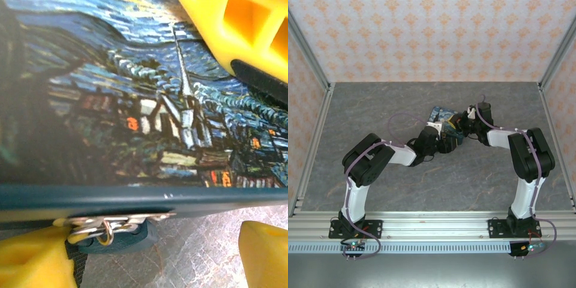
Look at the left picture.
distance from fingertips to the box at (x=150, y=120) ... 62 mm
